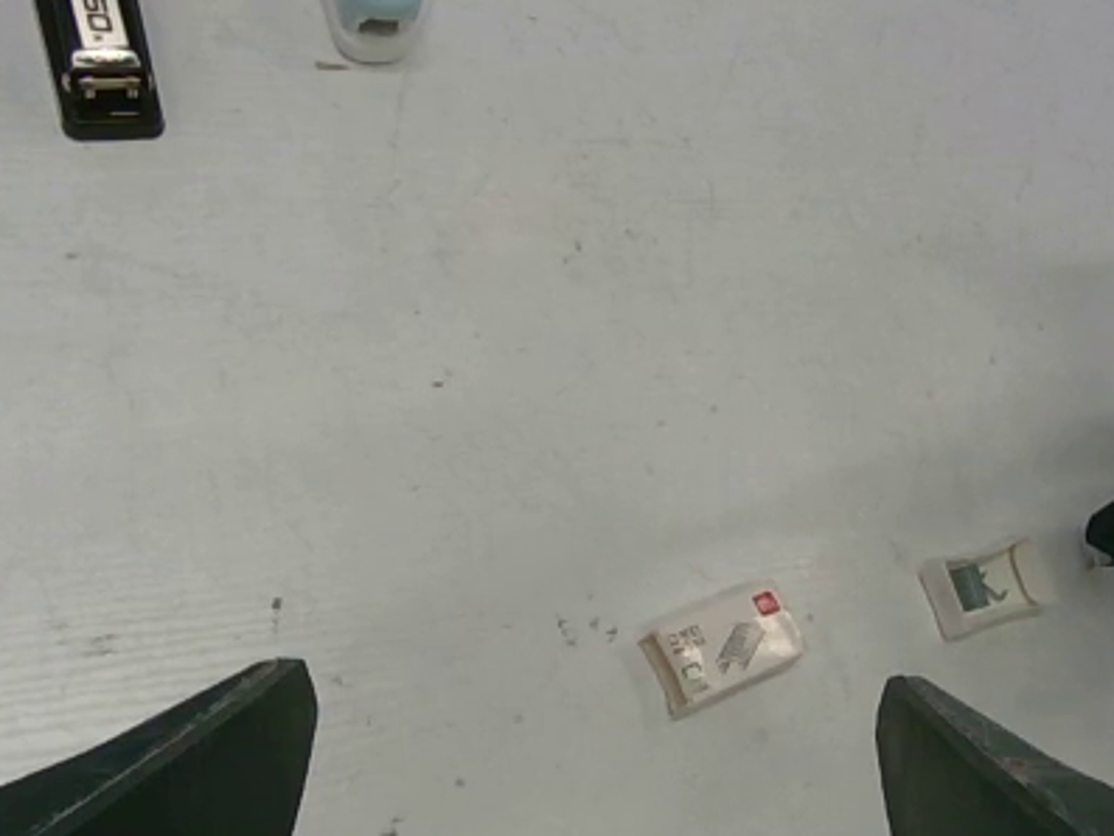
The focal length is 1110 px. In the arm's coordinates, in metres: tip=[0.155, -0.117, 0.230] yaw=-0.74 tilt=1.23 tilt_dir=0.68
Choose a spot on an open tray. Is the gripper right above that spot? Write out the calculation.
Open tray: pixel (983, 584)
Where the gripper would land: (358, 821)
Error right in the image ≈ 0.244 m
Error up in the image ≈ 0.105 m
Image right, in the arm's axes = (cos(yaw), sin(yaw)) = (cos(-0.74), sin(-0.74)) = (0.738, -0.674)
Image up, in the arm's axes = (-sin(yaw), cos(yaw)) = (0.674, 0.738)
Move = error right · image right + error up · image up = 0.244 · (0.738, -0.674) + 0.105 · (0.674, 0.738) = (0.251, -0.087) m
Goal = tip + move = (0.155, -0.117) + (0.251, -0.087) = (0.406, -0.204) m
Length of the move = √(0.251² + (-0.087)²) = 0.266 m
Lined up (within 0.02 m)? 0.266 ≥ 0.02, so no
